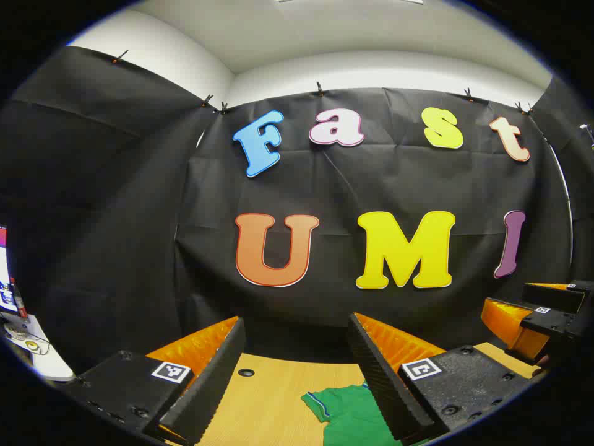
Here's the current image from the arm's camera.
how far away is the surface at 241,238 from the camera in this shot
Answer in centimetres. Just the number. 68.8
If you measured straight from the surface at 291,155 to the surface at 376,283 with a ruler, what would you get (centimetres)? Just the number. 60.0
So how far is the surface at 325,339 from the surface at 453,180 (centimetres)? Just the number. 79.0
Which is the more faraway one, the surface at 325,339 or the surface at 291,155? surface at 291,155
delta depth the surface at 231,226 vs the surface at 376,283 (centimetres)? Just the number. 14.2
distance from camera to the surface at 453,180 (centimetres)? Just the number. 52.4
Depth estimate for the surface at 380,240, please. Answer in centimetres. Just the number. 58.5
